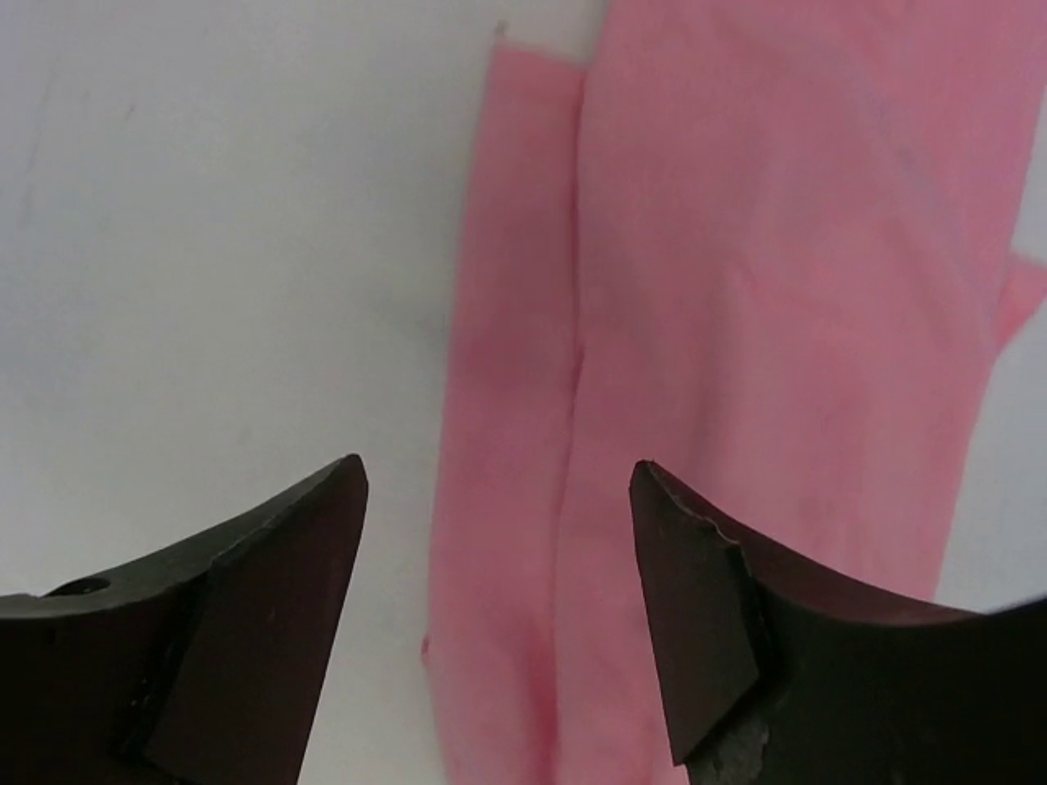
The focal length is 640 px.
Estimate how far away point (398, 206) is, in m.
0.235
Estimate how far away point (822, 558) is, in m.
0.244
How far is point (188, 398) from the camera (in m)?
0.263
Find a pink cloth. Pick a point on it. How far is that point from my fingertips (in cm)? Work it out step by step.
Where the fingertips would meet: at (496, 473), depth: about 14.9 cm
Pink cloth: at (779, 213), depth: about 22.0 cm
Forward = object depth - fingertip depth = 22.0 - 14.9 = 7.1 cm
Right of the fingertips: about 9.5 cm
Down from the fingertips: about -8.2 cm
Straight-line distance = sqrt(forward^2 + right^2 + down^2) = sqrt(7.1^2 + 9.5^2 + (-8.2)^2) = 14.4 cm
